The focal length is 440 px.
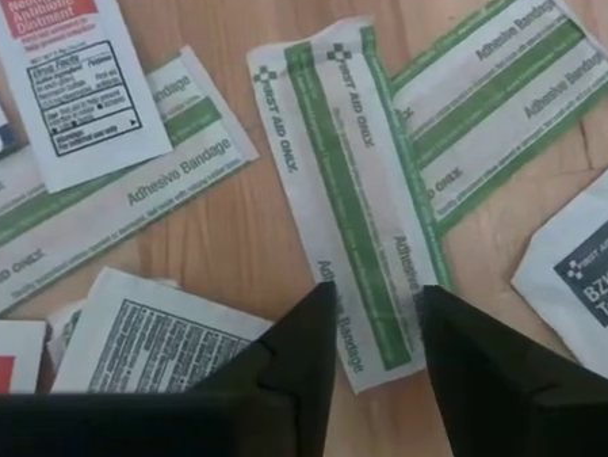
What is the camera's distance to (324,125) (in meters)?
0.112

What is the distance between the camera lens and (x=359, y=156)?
112mm

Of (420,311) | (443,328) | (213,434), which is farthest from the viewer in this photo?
(420,311)

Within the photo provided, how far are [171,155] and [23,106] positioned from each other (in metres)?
0.039

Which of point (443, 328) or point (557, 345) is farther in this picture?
point (557, 345)

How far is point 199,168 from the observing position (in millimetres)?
113

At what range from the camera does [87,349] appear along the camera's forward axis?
109 millimetres

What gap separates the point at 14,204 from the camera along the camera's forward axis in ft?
0.371

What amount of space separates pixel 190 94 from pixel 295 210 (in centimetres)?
4.0

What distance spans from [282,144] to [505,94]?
6.1cm

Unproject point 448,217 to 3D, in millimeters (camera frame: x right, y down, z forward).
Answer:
(37, -3, 111)

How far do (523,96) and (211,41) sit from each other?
8.3 centimetres

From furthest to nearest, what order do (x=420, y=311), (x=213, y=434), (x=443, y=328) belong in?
1. (x=420, y=311)
2. (x=443, y=328)
3. (x=213, y=434)

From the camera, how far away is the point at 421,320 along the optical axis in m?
0.107

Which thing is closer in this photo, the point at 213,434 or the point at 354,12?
the point at 213,434

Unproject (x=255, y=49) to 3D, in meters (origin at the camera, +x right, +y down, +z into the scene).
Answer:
(-0.012, -0.046, 0.115)

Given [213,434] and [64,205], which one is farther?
[64,205]

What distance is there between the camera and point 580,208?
0.109 meters

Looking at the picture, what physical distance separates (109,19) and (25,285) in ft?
0.229

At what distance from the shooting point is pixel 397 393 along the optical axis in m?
0.108

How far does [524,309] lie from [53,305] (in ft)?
0.385

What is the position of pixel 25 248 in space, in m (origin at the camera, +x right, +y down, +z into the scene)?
(-0.068, 0.005, 0.112)

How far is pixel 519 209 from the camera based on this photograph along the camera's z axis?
111 millimetres
